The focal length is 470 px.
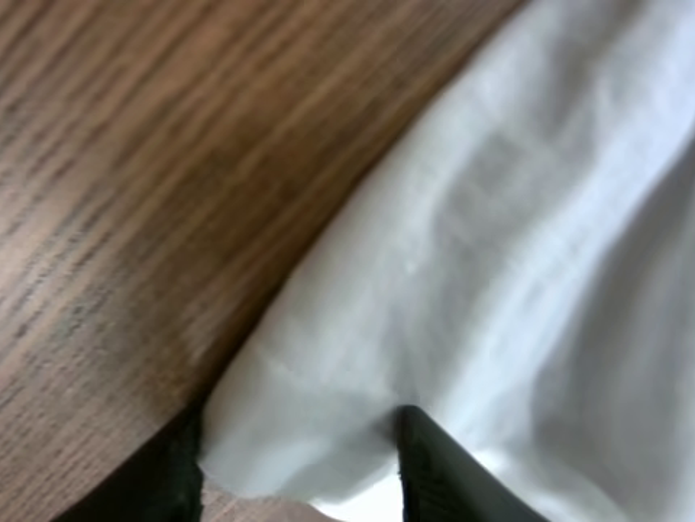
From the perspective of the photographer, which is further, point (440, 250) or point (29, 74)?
point (440, 250)

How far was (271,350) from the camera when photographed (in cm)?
8.6

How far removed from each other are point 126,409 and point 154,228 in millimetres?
38

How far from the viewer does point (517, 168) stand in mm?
87

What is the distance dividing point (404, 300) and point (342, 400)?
23 mm

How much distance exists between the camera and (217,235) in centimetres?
8.1

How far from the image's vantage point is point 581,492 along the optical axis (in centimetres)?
11.6

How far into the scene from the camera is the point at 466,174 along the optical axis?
0.282 feet

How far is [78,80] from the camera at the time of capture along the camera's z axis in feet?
0.219

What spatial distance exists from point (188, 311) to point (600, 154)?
79 millimetres

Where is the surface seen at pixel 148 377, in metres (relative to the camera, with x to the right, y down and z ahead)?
(-0.038, 0.022, 0.087)

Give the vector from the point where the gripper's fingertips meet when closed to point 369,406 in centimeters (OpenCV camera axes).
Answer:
(1.4, -0.5, 0.0)

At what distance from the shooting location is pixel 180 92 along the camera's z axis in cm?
7.1

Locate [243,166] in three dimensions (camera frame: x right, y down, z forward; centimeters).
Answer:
(-1.7, -1.6, 7.7)

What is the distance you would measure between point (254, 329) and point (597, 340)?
74 mm

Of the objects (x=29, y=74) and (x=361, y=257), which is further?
(x=361, y=257)

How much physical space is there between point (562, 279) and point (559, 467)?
0.049 m

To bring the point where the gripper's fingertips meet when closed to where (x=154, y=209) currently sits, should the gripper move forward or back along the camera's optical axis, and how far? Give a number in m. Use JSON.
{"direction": "back", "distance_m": 0.019}

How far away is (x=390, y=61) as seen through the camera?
7.7 cm

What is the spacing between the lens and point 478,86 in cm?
8.1

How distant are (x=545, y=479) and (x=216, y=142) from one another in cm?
10.6

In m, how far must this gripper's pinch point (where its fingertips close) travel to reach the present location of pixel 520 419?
0.051

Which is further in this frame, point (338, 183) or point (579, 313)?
point (579, 313)

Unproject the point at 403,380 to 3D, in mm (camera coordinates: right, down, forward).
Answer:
(11, 24, 95)

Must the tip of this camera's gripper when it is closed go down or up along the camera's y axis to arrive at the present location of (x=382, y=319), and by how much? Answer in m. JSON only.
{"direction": "up", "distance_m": 0.023}
